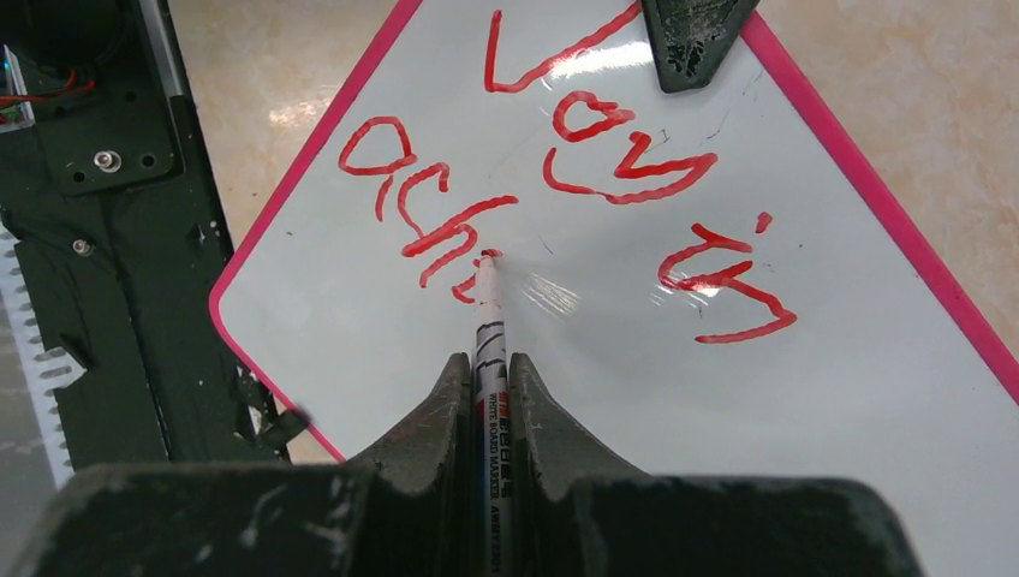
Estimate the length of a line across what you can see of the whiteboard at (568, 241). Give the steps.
Physical span ≈ 23.8 cm
Edge pixels: (280, 185), (985, 323)
Apparent span = √((985 − 280)² + (323 − 185)²) = 718 px
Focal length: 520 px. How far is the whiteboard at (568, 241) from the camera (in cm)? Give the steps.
Depth = focal length × physical span ÷ apparent span = 520 × 23.8 ÷ 718 = 17.2 cm
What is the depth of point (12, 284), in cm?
30.7
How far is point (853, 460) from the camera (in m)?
0.168
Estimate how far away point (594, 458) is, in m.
0.077
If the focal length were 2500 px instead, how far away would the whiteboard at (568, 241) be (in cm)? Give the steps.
Depth = focal length × physical span ÷ apparent span = 2500 × 23.8 ÷ 718 = 82.9 cm
